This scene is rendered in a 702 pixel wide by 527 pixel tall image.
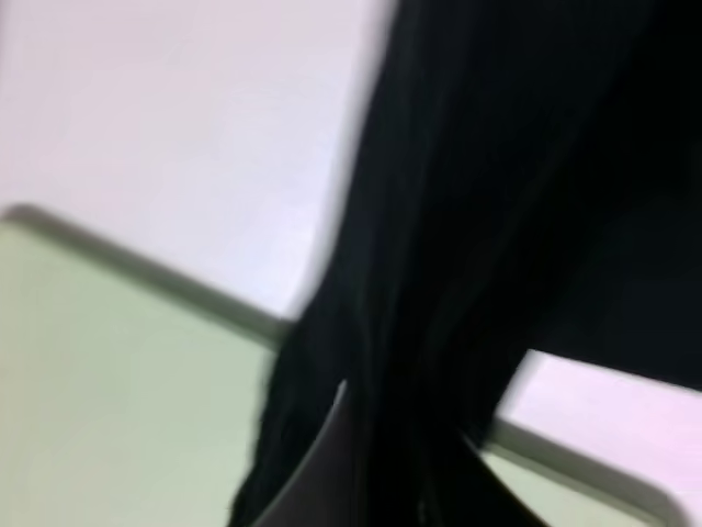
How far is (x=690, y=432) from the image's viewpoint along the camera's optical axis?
0.825 ft

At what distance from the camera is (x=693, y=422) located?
0.819ft

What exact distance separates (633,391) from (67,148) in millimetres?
272

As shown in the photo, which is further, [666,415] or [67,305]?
[67,305]

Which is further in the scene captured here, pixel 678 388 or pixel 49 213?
pixel 49 213

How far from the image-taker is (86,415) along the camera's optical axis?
1.225 feet

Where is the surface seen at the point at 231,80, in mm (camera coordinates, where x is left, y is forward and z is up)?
(49, 277, 74)

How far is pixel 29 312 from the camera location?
367 millimetres

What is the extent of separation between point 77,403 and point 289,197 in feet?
0.614

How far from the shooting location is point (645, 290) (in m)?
0.233

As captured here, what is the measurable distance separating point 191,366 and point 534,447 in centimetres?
16.6

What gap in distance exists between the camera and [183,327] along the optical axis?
1.072 ft

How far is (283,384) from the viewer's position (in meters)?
0.312

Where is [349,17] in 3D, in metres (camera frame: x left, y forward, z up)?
(0.000, 0.250, 0.090)

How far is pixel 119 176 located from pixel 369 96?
0.134m

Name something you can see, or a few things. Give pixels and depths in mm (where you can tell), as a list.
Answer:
- tray [99, 385]: 362 mm
- black short sleeve [461, 219]

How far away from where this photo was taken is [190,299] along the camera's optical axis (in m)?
0.320
